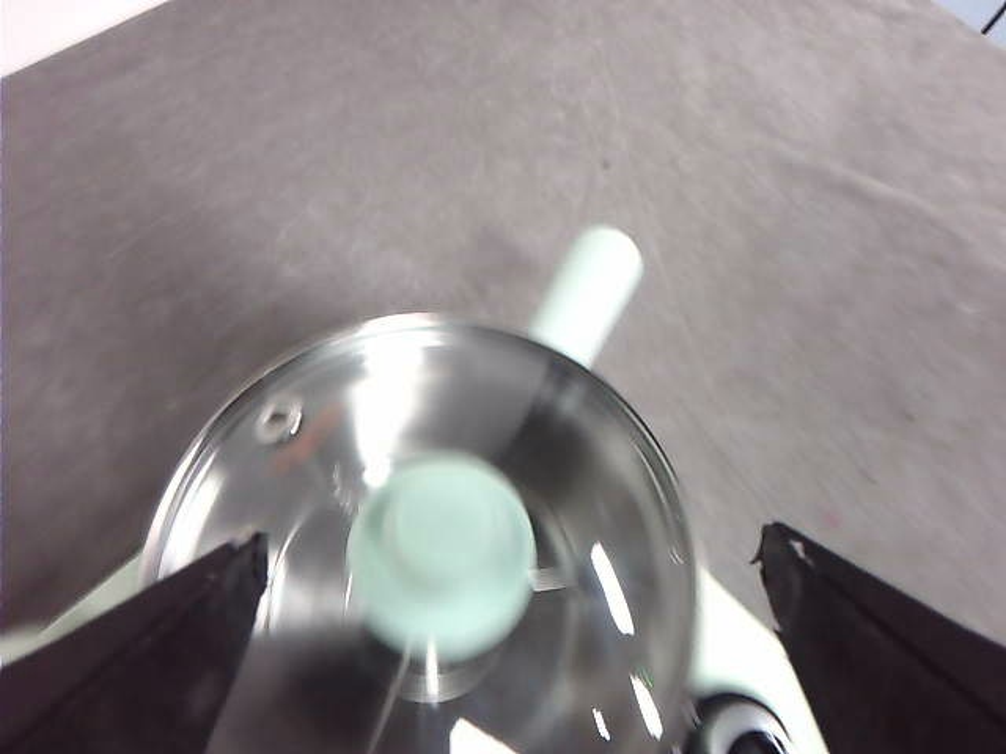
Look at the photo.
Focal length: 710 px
**To pick up the knob, how wide is it across? Roughly is fine.**
roughly 5 cm

**Need depth of the knob from the camera. Roughly is fine.**
Approximately 17 cm.

